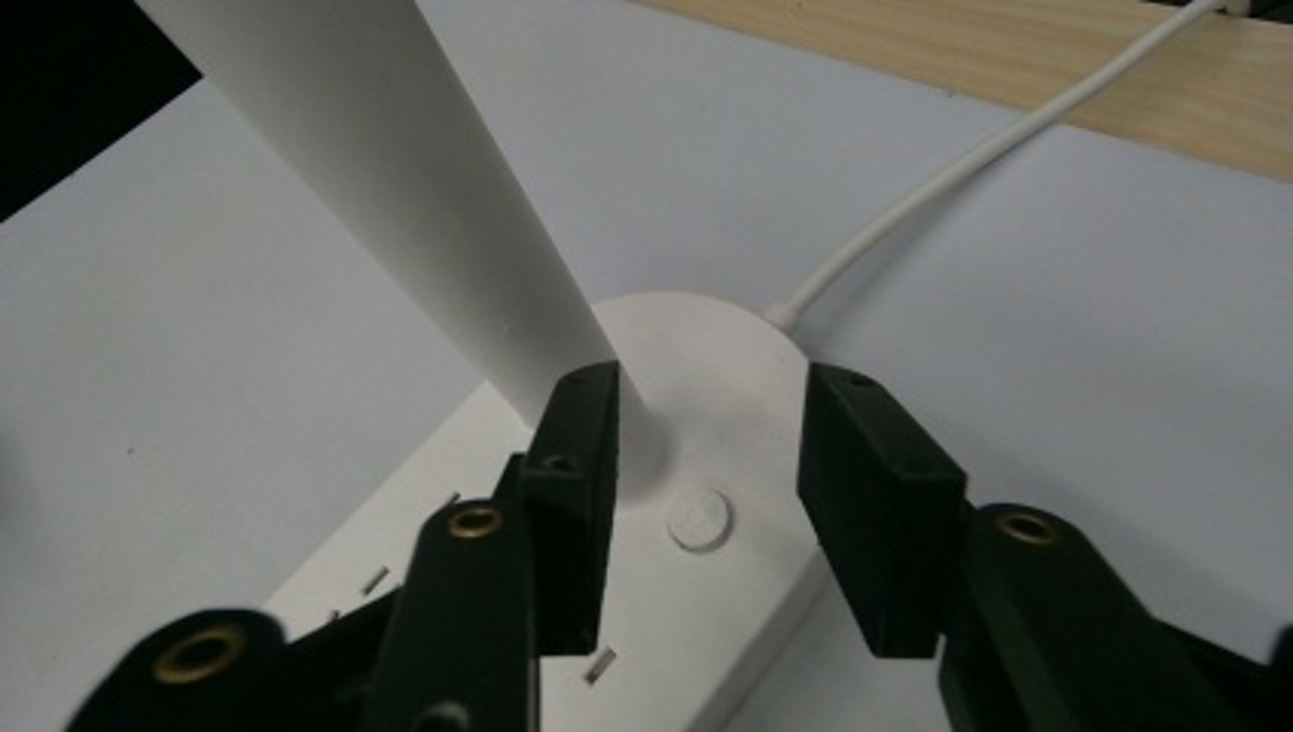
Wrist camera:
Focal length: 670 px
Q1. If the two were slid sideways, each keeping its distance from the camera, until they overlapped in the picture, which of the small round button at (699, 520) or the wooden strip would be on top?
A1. the small round button

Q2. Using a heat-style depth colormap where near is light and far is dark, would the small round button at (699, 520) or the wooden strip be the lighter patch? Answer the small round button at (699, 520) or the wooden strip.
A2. the small round button

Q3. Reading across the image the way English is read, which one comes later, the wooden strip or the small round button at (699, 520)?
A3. the wooden strip

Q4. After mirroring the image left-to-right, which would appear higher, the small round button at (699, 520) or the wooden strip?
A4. the wooden strip

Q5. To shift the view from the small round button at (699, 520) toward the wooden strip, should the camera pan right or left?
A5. right

